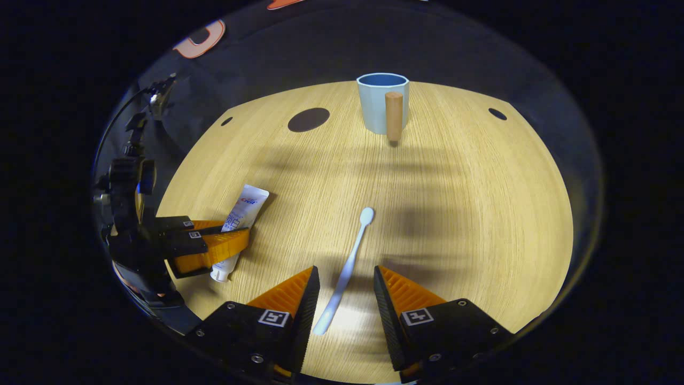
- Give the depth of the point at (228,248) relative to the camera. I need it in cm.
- 17.5 cm
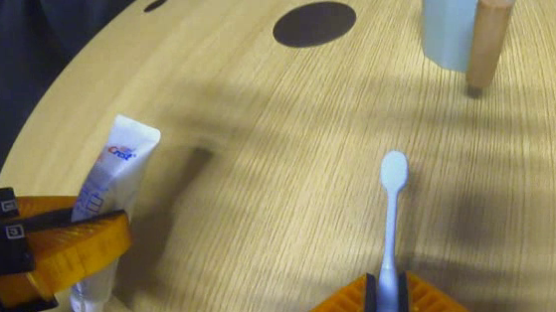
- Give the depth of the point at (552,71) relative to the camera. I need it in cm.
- 17.8 cm
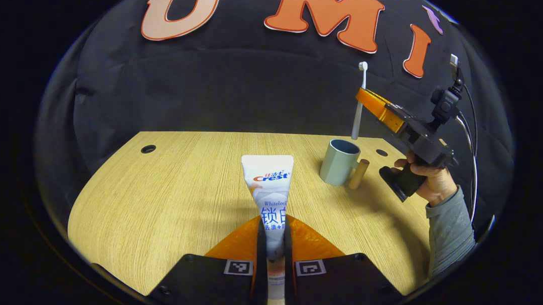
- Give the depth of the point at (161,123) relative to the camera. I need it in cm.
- 50.7 cm
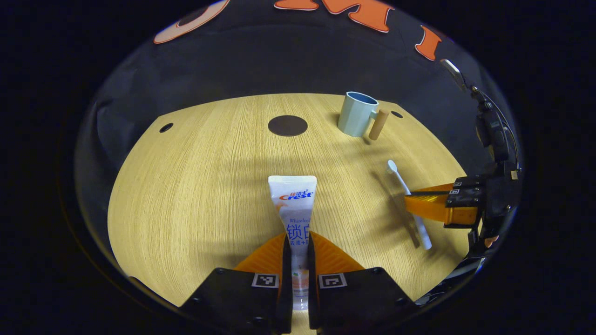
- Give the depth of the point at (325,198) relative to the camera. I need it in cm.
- 22.5 cm
